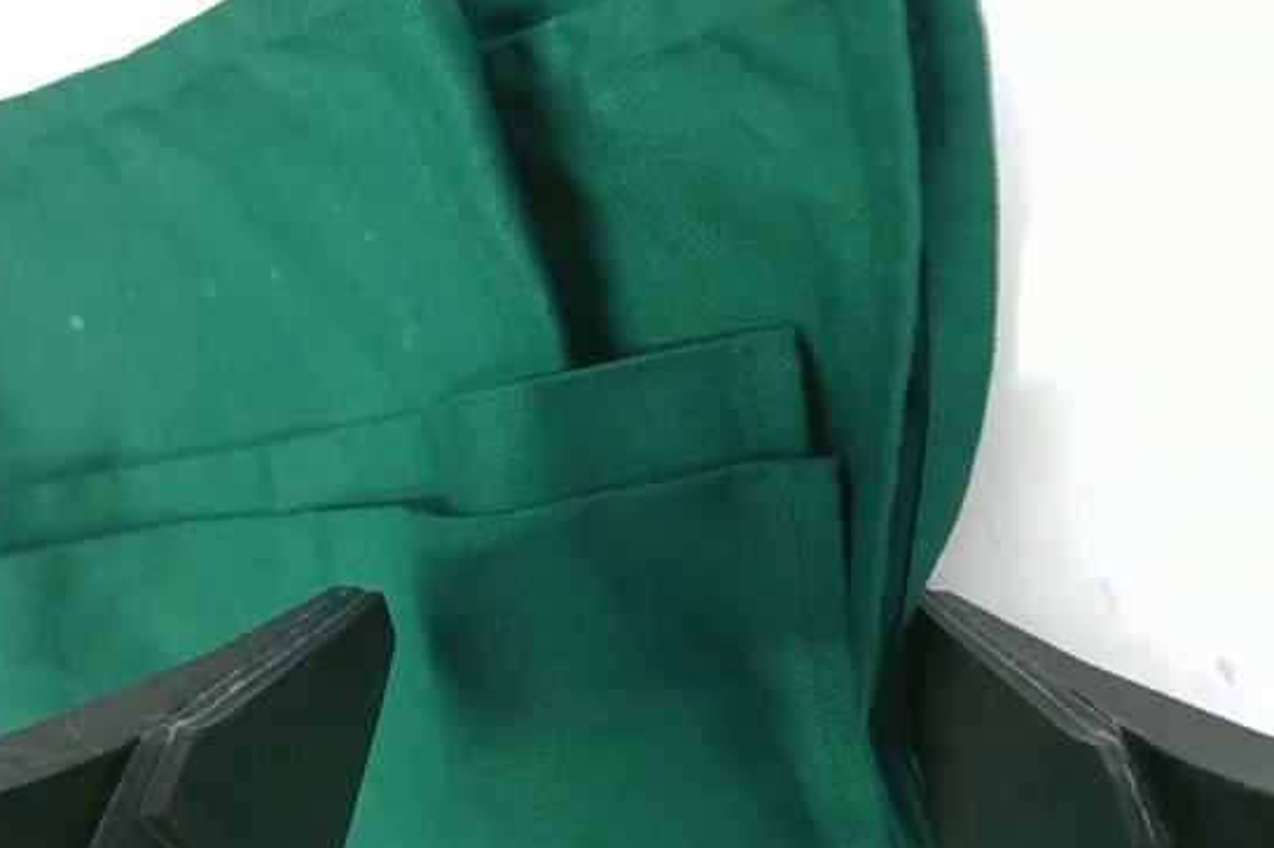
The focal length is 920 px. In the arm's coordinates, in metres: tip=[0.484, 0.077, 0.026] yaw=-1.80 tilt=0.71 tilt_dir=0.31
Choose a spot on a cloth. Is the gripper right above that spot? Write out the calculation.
Cloth: pixel (534, 297)
Where the gripper would land: (622, 596)
Gap right in the image ≈ -0.013 m
Gap up in the image ≈ 0.047 m
Image right, in the arm's axes = (cos(yaw), sin(yaw)) = (cos(-1.80), sin(-1.80)) = (-0.227, -0.974)
Image up, in the arm's axes = (-sin(yaw), cos(yaw)) = (0.974, -0.227)
Move = gap right * image right + gap up * image up = -0.013 * (-0.227, -0.974) + 0.047 * (0.974, -0.227) = (0.049, 0.002) m
Goal = tip + move = (0.484, 0.077) + (0.049, 0.002) = (0.533, 0.079) m
Distance to move = sqrt(0.049^2 + 0.002^2) = 0.049 m
Lined up (within 0.02 m)? 0.049 >= 0.02, so no
